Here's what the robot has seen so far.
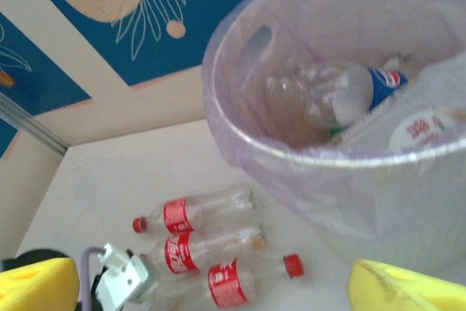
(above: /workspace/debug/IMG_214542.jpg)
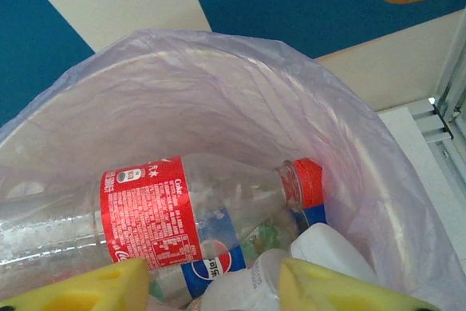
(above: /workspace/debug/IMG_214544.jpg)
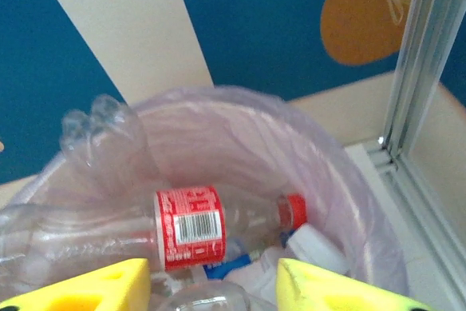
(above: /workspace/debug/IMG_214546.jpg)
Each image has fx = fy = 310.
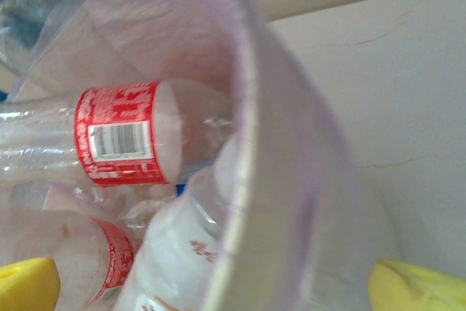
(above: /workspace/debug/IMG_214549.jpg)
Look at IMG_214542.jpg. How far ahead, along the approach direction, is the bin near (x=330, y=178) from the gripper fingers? 3.8 in
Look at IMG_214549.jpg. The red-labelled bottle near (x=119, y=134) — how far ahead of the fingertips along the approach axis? 3.2 in
